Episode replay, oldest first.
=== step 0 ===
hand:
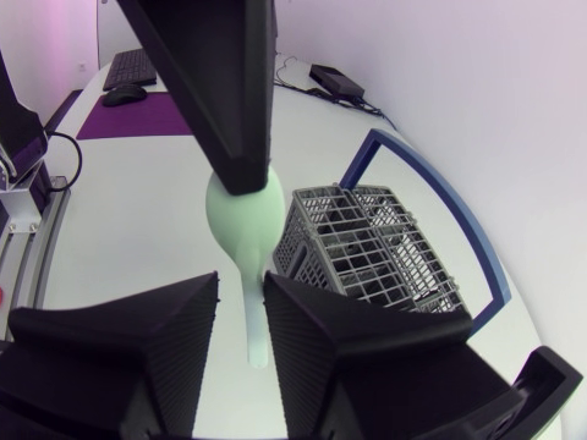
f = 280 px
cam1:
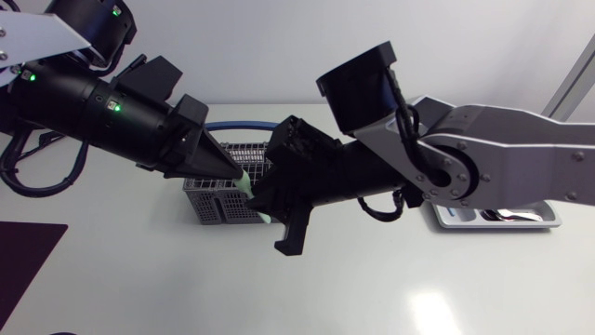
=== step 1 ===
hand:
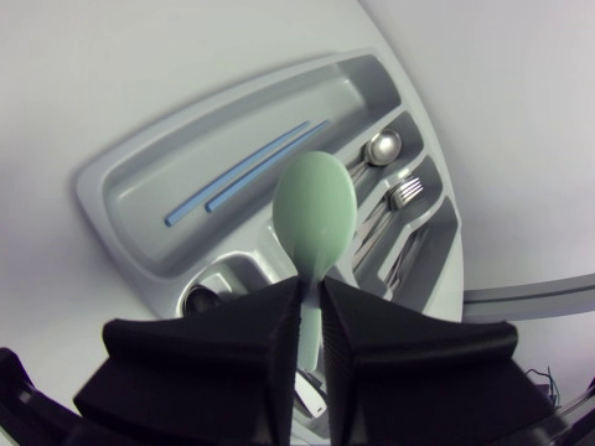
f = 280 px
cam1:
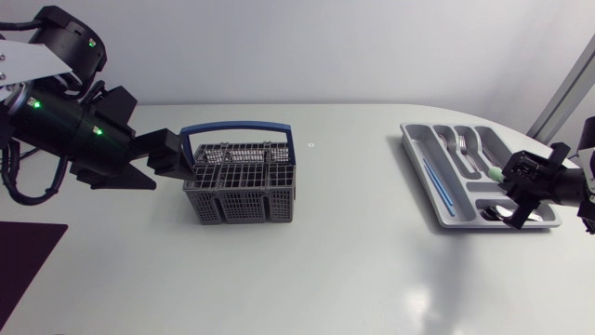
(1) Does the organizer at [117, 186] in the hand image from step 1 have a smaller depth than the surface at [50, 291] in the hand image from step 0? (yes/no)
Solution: Yes.
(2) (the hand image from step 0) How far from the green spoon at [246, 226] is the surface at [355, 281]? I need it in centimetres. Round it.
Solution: 19 centimeters.
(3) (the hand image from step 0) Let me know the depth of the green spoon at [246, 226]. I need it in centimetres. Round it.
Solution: 8 centimeters.
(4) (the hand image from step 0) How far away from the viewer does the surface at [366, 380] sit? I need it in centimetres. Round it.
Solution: 4 centimeters.
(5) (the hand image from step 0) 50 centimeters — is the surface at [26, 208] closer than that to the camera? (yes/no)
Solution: Yes.
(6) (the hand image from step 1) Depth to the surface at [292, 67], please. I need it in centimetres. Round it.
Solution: 21 centimeters.
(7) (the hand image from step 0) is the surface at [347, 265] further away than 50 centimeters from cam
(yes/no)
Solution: No.
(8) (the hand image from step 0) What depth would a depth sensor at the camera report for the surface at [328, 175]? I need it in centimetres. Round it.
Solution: 56 centimeters.
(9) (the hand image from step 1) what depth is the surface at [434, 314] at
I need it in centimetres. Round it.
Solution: 39 centimeters.
